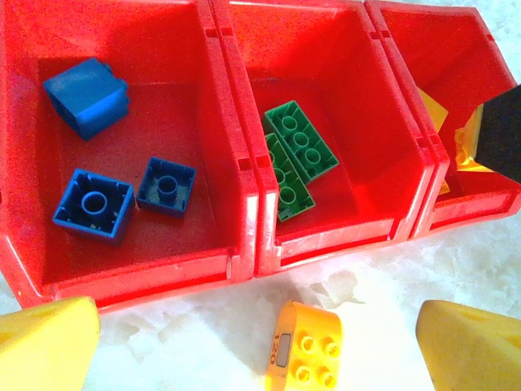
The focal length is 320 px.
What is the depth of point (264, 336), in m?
0.22
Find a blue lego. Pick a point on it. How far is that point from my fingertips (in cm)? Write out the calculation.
Where the fingertips would meet: pixel (257, 315), depth ≈ 9.4 cm
Blue lego: pixel (89, 98), depth ≈ 20.6 cm
Ahead = object depth - fingertip depth = 20.6 - 9.4 = 11.2 cm
Right of the fingertips ≈ -10.8 cm
Down from the fingertips ≈ -9.9 cm
Straight-line distance = sqrt(ahead^2 + right^2 + down^2) = sqrt(11.2^2 + (-10.8)^2 + (-9.9)^2) = 18.4 cm
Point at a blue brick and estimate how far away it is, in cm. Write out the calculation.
Location: (167, 183)
Edges: (143, 181), (190, 194)
Span in pixels = sqrt((190 - 143)^2 + (194 - 181)^2) = 49 px
Physical span ≈ 3.2 cm
Depth = focal length * physical span / span in pixels = 320 * 3.2 / 49 = 20.9 cm
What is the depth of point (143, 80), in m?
0.25
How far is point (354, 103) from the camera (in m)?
0.26
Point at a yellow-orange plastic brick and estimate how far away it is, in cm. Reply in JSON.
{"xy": [304, 356], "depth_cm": 18.2}
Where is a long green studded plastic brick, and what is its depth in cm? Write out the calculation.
Location: (310, 154)
Edges: (274, 107), (322, 174)
Span in pixels = sqrt((322 - 274)^2 + (174 - 107)^2) = 82 px
Physical span ≈ 6.4 cm
Depth = focal length * physical span / span in pixels = 320 * 6.4 / 82 = 25.0 cm
